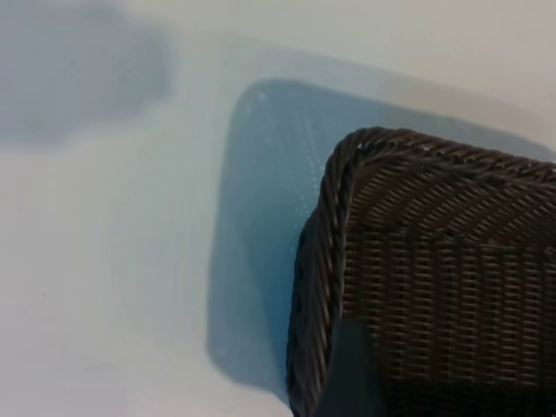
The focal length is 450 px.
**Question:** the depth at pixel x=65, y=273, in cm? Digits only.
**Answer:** 25.2

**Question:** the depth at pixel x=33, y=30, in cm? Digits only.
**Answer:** 26.3

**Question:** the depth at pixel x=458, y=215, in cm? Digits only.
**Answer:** 30.4

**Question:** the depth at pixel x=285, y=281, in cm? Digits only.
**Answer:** 29.7

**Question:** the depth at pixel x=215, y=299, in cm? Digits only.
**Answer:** 27.9

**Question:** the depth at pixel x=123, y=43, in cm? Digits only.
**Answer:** 28.1

